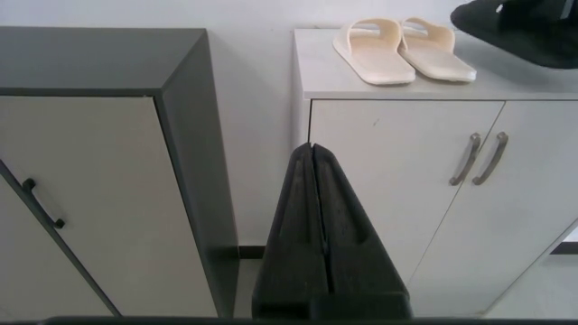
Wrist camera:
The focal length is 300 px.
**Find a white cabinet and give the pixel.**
(388, 162)

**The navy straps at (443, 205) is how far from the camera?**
This photo doesn't show any navy straps.

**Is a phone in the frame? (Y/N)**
N

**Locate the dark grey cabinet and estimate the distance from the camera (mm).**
(90, 59), 299 mm

